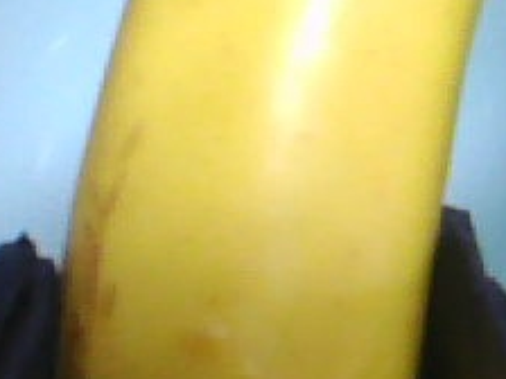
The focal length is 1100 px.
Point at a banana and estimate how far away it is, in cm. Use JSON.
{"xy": [281, 161], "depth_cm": 9.9}
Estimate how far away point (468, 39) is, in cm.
11.2
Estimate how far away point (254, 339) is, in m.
0.10
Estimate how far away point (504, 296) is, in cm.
10.8
